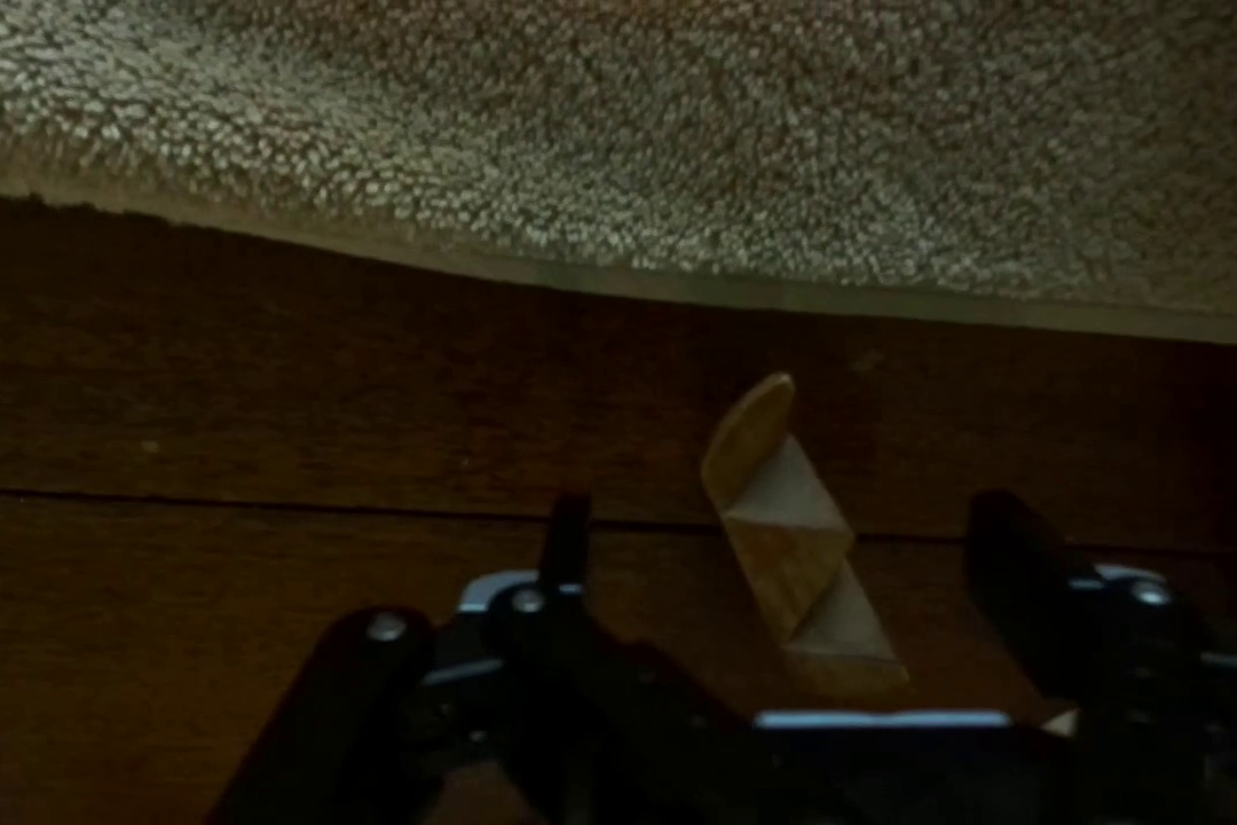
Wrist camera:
<question>From this photo, how wide is the wooden block at (792, 563)?
1: 1.0 inches
2: 1.7 inches</question>
<answer>1: 1.0 inches</answer>
<question>How far would I have to move to get from the dark brown tabletop at (180, 378) to the wooden block at (792, 563) in a straight line?
1: 1.1 inches
2: 2.4 inches
3: 0.5 inches
4: 5.1 inches</question>
<answer>4: 5.1 inches</answer>
<question>What is the distance between the camera and the dark brown tabletop at (180, 378)?
1: 13.0 inches
2: 3.3 inches
3: 6.5 inches
4: 25.9 inches</question>
<answer>3: 6.5 inches</answer>
<question>Estimate the camera's range to the wooden block at (792, 563).
1: 3.5 inches
2: 7.1 inches
3: 1.7 inches
4: 14.7 inches</question>
<answer>2: 7.1 inches</answer>
